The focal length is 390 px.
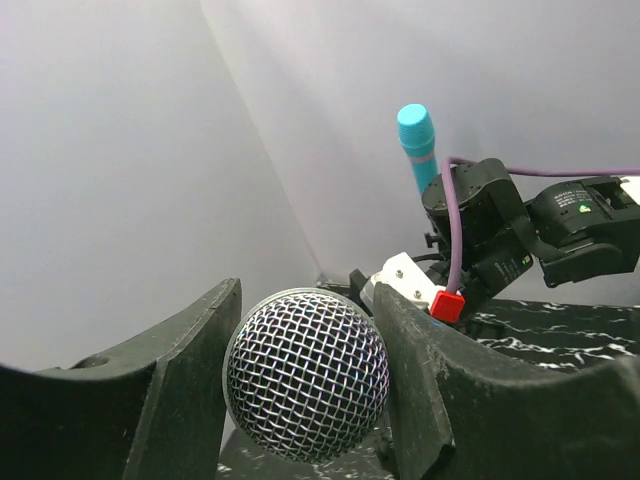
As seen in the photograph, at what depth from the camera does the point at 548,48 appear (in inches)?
21.28

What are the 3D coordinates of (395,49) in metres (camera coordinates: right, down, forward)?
(0.135, -0.316, 0.634)

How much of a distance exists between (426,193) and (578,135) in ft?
1.386

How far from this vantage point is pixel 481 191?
12.01 inches

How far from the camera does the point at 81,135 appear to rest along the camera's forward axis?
23.01 inches

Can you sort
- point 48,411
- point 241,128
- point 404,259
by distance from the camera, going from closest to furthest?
1. point 48,411
2. point 404,259
3. point 241,128

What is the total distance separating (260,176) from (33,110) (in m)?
0.470

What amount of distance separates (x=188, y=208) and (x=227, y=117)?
22.0 cm

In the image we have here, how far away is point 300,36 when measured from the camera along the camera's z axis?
0.693m

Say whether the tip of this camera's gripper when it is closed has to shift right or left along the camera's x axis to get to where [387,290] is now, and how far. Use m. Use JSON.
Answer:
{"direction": "right", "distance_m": 0.027}

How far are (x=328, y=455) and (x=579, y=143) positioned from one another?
2.231 ft

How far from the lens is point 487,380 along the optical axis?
1.80 inches

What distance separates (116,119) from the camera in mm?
628

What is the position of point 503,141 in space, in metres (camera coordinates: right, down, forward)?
(0.322, -0.171, 0.656)

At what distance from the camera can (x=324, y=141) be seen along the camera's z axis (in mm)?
832

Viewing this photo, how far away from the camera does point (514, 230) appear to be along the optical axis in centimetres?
32.3

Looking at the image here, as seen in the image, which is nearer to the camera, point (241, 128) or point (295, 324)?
point (295, 324)

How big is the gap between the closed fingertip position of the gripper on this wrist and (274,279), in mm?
830

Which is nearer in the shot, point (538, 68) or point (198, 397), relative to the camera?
point (198, 397)

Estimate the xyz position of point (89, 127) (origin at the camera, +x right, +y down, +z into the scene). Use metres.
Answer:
(-0.342, -0.177, 0.594)

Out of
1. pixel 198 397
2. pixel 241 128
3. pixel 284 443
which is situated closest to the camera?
pixel 198 397

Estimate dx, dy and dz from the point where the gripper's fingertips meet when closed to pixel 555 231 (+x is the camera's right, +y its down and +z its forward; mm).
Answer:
(204, -28, 173)

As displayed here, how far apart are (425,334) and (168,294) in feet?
2.285

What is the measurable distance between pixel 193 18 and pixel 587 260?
76.7 centimetres

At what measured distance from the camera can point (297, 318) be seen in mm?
109

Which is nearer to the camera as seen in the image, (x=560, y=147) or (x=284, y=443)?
(x=284, y=443)

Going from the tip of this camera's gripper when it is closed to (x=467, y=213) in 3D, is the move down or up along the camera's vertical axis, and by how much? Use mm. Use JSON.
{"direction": "up", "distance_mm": 42}
